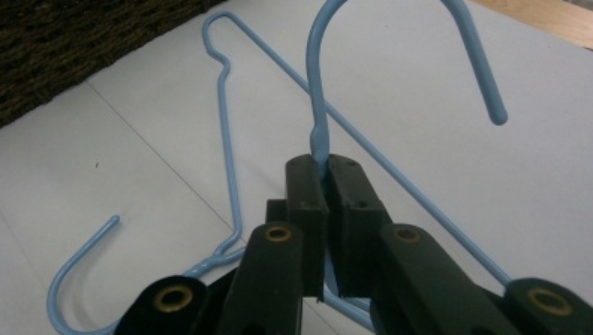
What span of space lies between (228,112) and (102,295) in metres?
0.14

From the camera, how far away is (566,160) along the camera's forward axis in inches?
8.31

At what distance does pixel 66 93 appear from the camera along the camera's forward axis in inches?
9.54

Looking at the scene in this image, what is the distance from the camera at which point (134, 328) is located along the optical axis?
0.05 m

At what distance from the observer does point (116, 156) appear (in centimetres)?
21.3

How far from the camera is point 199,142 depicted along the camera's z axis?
0.719ft

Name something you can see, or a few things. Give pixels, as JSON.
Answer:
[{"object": "hook", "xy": [315, 78]}]

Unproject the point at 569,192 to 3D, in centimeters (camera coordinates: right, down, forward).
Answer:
(16.5, 1.5, 19.9)

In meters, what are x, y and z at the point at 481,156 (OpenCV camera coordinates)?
(0.120, -0.007, 0.213)

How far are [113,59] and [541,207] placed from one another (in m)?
0.32

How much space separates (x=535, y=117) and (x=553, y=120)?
0.01 metres

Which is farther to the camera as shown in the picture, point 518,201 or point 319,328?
point 518,201

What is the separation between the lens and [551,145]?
21.7 cm

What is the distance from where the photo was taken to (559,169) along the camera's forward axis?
0.21 metres

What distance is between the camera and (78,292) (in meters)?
0.17

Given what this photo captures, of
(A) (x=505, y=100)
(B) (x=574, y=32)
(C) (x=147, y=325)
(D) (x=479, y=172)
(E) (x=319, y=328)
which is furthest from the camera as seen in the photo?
(B) (x=574, y=32)

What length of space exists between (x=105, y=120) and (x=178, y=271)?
12.9cm

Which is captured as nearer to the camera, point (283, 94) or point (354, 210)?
point (354, 210)
